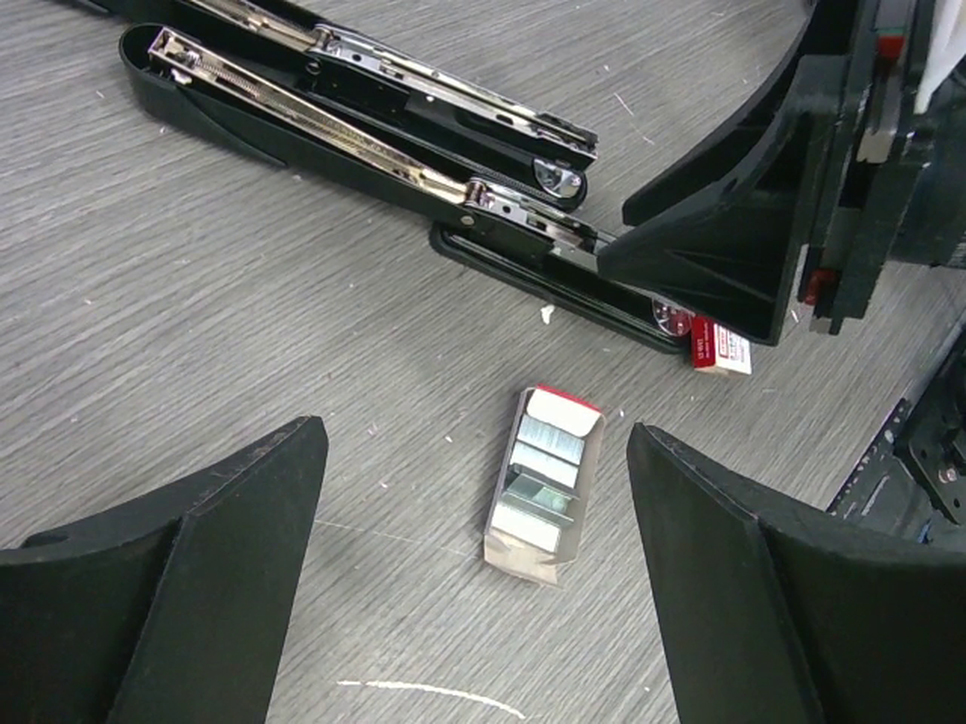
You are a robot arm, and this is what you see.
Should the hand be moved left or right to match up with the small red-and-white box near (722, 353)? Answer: Right.
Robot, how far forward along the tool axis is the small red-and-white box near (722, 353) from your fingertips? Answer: 11.8 centimeters.
